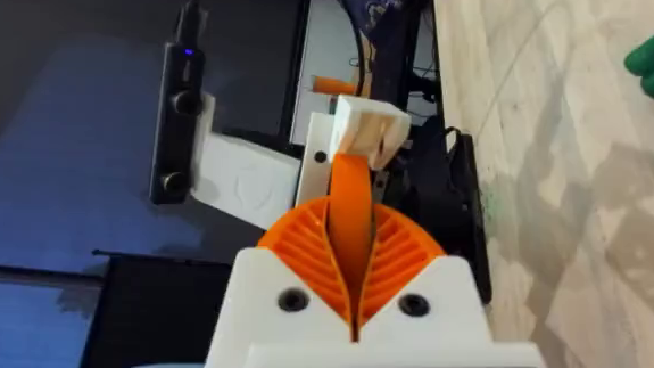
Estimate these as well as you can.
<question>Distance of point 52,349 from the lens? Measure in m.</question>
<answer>The estimated depth of point 52,349 from the camera is 1.631 meters.</answer>
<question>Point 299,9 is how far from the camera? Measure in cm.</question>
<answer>In this image, the depth of point 299,9 is roughly 217.0 centimeters.</answer>
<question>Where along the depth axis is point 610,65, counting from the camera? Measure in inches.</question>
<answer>The z-distance from the camera to point 610,65 is 10.6 inches.</answer>
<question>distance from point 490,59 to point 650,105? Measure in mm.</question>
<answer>Between point 490,59 and point 650,105, the distance is 225 millimeters.</answer>
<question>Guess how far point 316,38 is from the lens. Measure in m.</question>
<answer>From the lens, point 316,38 is about 2.130 meters away.</answer>
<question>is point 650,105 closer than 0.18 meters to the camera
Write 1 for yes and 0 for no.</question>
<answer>0</answer>
